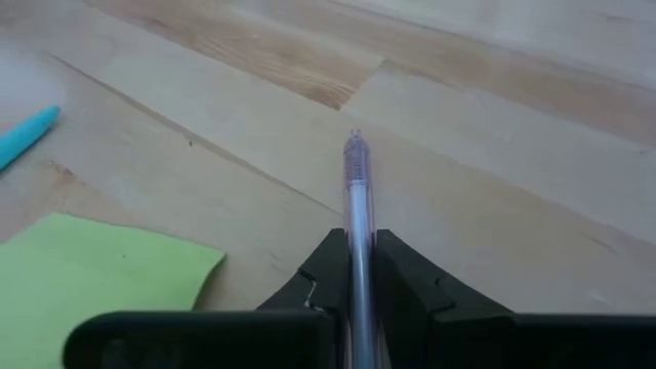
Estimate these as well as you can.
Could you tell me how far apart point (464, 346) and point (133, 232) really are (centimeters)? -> Around 9.5 centimetres.
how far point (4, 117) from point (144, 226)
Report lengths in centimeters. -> Around 9.0 centimetres.
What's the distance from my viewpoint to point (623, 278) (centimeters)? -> Around 8.9 centimetres.
